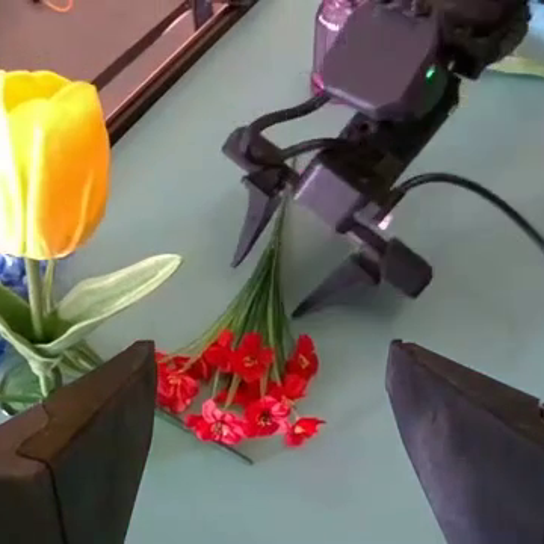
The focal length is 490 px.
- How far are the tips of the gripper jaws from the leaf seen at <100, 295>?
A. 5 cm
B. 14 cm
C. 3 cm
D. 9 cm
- D.
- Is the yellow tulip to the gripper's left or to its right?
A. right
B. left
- B.
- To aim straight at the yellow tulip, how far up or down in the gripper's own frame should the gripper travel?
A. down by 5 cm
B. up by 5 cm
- B.
